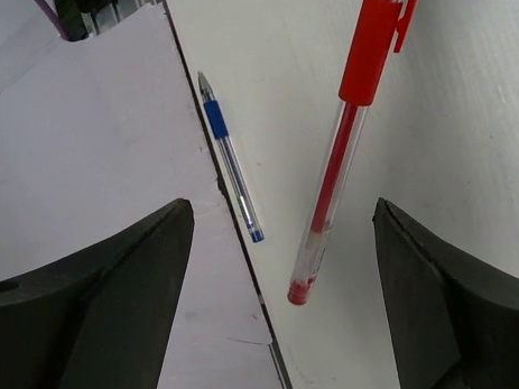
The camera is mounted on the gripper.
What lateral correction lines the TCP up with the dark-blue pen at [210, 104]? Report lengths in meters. left 0.065m
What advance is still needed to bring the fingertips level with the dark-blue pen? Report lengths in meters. 0.164m
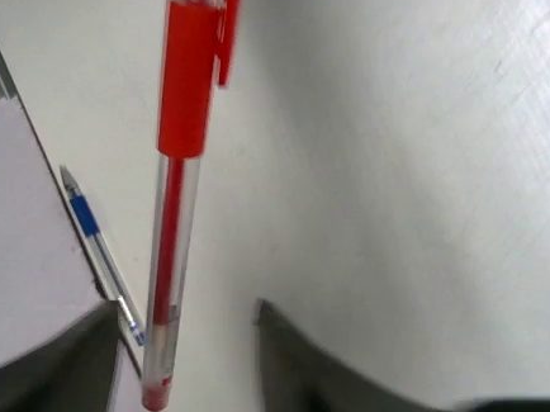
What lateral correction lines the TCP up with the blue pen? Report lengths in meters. left 0.082m
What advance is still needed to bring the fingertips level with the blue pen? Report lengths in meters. 0.160m
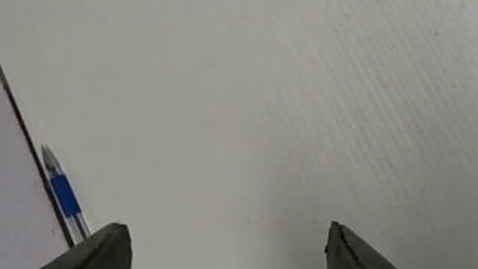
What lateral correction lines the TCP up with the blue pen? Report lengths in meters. left 0.125m
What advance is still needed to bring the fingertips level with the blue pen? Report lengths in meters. 0.163m
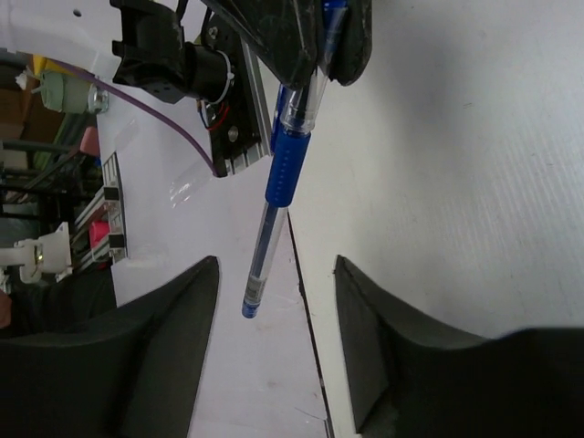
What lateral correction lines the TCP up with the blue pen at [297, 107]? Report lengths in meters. right 0.008m
